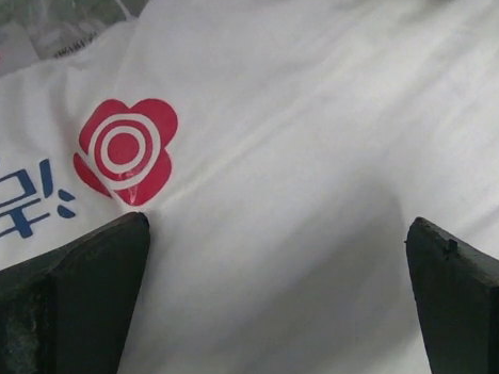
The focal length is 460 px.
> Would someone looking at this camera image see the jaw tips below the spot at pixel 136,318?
No.
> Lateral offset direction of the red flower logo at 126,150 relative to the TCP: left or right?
Left.
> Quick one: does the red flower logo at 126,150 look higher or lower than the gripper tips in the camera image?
Higher.
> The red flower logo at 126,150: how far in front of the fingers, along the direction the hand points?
About 2.1 centimetres.
